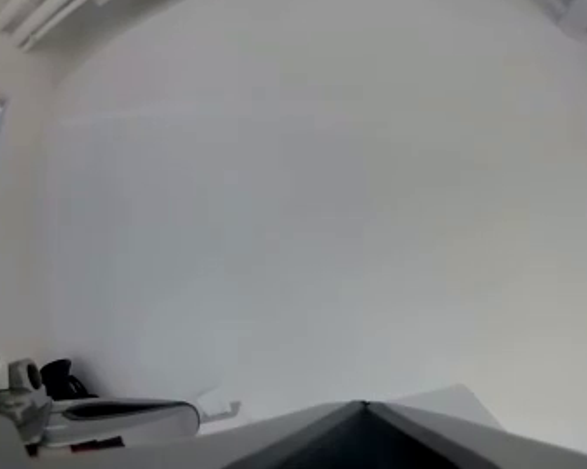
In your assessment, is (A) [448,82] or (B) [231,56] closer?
(A) [448,82]

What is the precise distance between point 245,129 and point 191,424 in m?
0.830

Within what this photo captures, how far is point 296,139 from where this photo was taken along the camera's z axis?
79.3cm

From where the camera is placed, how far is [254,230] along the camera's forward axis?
0.778 meters

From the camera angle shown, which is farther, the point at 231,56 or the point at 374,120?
the point at 231,56

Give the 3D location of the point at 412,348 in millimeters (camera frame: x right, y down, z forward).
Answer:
(310, 305, 604)

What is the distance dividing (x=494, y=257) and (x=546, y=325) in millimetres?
277

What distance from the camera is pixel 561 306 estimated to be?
49.0cm

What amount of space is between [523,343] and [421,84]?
0.866 metres

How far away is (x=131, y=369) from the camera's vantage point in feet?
2.750

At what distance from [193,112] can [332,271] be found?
741 mm

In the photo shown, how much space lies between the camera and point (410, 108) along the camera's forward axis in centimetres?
71.9

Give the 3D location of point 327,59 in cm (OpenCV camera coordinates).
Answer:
(8.5, -59.0, 82.3)

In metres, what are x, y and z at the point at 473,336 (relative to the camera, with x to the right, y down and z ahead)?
(0.481, 0.272, 0.561)

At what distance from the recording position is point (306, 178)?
762mm

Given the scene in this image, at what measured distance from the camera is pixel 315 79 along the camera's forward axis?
0.818 m

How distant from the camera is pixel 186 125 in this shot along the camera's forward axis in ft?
3.013

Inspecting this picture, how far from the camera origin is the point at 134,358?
83.8 centimetres

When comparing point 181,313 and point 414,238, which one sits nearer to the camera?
point 414,238

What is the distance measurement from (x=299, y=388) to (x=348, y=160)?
0.667 m

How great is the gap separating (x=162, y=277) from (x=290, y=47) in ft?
2.883
